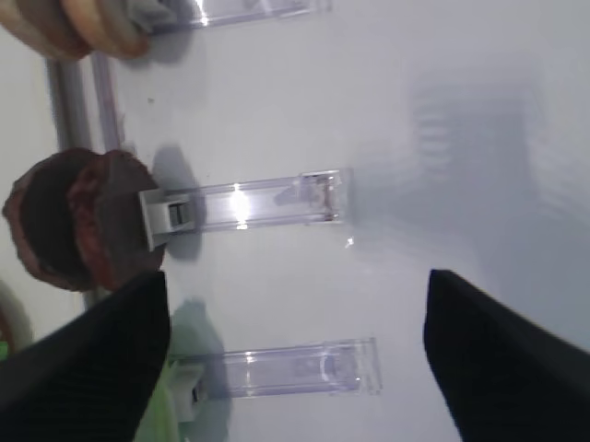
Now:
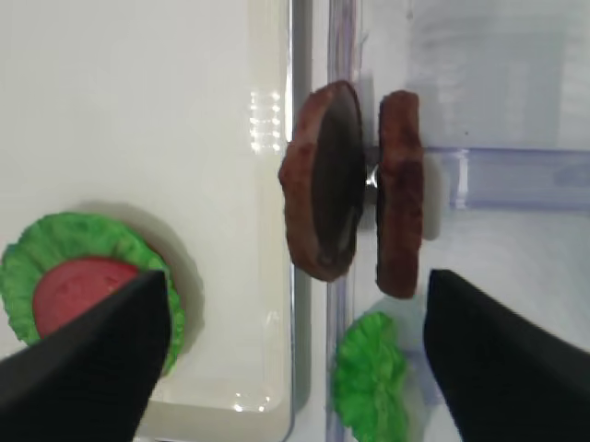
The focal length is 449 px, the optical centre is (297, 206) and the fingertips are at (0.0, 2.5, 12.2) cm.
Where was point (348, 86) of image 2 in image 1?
[85, 151]
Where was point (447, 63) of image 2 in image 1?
[183, 128]
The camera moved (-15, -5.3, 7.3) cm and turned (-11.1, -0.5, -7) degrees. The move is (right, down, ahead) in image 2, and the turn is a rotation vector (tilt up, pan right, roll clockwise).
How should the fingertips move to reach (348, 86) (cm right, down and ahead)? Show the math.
In image 1: (85, 151)
Lens distortion: small
Corrected for the turn = (85, 151) rotated by (11.1, 0.5, 7) degrees = (93, 33)
Disparity in x = 93 - 348 = -255 px
Pixels from centre = 93 - 297 = -204 px
Depth = (focal length * move right - pixels from centre * move ahead) / disparity = (449 * (-15) - (-204) * 7.3) / (-255) = (-6735 - (-1489.2)) / (-255) = -5245.8 / (-255) = 20.6 cm
Right of the camera = (x - centre x) * depth / focal length = (348 - 297) * 20.6 / 449 = 2.3 cm
Down from the camera = (y - centre y) * depth / focal length = (86 - 206) * 20.6 / 449 = -5.5 cm
Offset = (right, down, depth) - fingertips = (2.3, -5.5, 20.6) - (0.0, 2.5, 12.2) = (2.3, -8.0, 8.4) cm
Between the fingers? no
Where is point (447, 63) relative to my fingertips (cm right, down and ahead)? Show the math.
In image 1: (183, 128)
Lens distortion: small
Corrected for the turn = (183, 128) rotated by (11.1, 0.5, 7) degrees = (197, 20)
Disparity in x = 197 - 447 = -250 px
Pixels from centre = 197 - 297 = -100 px
Depth = (focal length * move right - pixels from centre * move ahead) / disparity = (449 * (-15) - (-100) * 7.3) / (-250) = (-6735 - (-730)) / (-250) = -6005 / (-250) = 24.0 cm
Right of the camera = (x - centre x) * depth / focal length = (447 - 297) * 24.0 / 449 = 8.0 cm
Down from the camera = (y - centre y) * depth / focal length = (63 - 206) * 24.0 / 449 = -7.6 cm
Offset = (right, down, depth) - fingertips = (8.0, -7.6, 24.0) - (0.0, 2.5, 12.2) = (8.0, -10.1, 11.8) cm
Between the fingers? no
